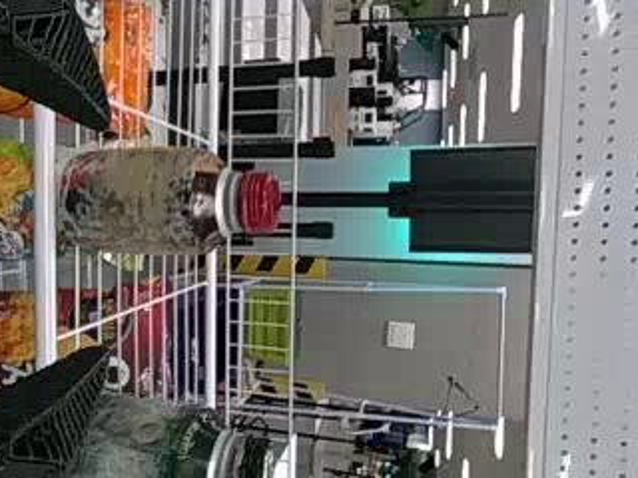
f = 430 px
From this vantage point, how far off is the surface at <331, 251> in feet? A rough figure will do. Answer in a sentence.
From the viewpoint of this photo, the surface at <331, 251> is 7 feet away.
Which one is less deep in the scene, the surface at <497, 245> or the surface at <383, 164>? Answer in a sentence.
For the surface at <497, 245> versus the surface at <383, 164>, closer to the camera is the surface at <497, 245>.
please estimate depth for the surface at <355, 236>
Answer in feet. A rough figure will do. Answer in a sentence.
Along the camera's viewing axis, the surface at <355, 236> is 7 feet out.
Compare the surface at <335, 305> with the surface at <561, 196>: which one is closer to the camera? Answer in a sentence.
Between the surface at <335, 305> and the surface at <561, 196>, the one that comes first in depth is the surface at <561, 196>.
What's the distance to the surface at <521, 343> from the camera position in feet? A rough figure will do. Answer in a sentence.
From where the picture was taken, the surface at <521, 343> is about 7 feet away.
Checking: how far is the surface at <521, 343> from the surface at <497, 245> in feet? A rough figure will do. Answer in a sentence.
The actual distance between the surface at <521, 343> and the surface at <497, 245> is close to 3 feet.
